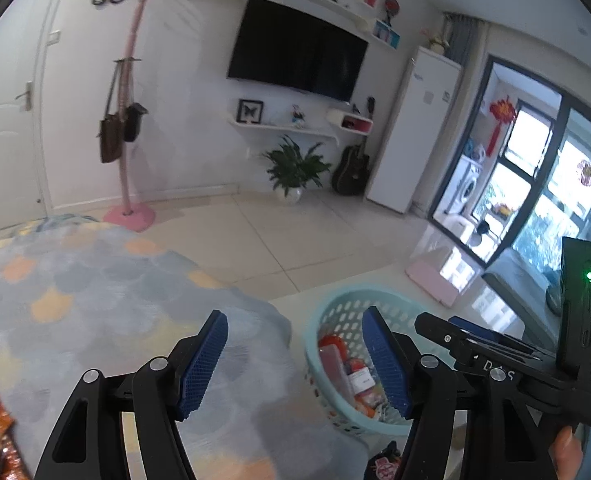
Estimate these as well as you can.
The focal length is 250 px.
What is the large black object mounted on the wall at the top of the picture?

It is a flat-screen television.

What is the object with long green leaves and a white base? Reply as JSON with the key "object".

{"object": "potted plant"}

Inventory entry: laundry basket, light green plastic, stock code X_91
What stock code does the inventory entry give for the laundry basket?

X_91

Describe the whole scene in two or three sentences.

A robot gripper with dark blue finger pads is in the foreground of a bright living space, with a patterned cloth and a basket of items in front of it. Behind them are a tiled floor, a white wall with a screen and small shelves, and a potted plant. Glass doors on the right lead to a sunlit area with a washing machine.

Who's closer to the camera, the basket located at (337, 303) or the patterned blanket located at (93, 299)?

The patterned blanket.

